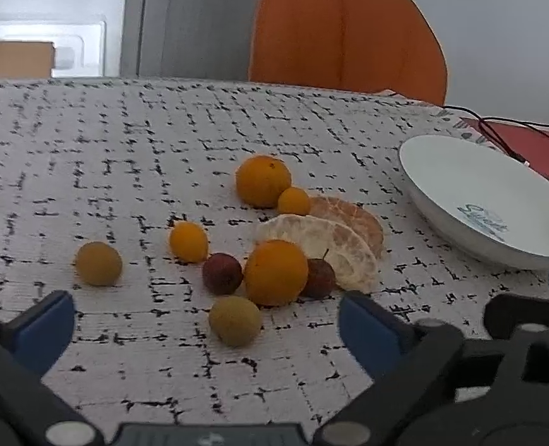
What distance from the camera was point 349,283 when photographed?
11.69 inches

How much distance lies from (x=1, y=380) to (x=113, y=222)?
24.4cm

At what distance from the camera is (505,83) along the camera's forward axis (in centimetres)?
112.0

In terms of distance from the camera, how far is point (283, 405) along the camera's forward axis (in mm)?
222

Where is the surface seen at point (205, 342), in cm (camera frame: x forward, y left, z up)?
(24.5, 3.6, -6.4)

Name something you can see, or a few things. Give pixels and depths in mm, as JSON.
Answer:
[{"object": "orange chair", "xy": [347, 36], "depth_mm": 918}, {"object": "greenish longan", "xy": [235, 320], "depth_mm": 242}, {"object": "patterned cloth", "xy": [101, 156], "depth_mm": 370}, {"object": "big orange", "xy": [263, 181], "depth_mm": 347}]

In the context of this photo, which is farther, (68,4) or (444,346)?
(68,4)

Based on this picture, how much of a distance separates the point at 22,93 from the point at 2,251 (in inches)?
10.99

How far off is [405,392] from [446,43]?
57.10 inches

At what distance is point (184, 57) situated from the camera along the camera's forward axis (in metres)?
1.703

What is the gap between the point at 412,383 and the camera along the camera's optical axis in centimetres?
7.8

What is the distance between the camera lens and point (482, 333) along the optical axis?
29.2 centimetres

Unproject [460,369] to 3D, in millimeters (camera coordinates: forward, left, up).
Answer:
(88, -39, -30)

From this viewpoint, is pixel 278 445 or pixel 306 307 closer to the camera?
pixel 278 445

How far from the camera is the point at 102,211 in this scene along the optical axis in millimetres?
306

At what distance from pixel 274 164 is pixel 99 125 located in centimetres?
18.4

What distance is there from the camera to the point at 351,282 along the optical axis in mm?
297

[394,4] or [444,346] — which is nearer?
[444,346]
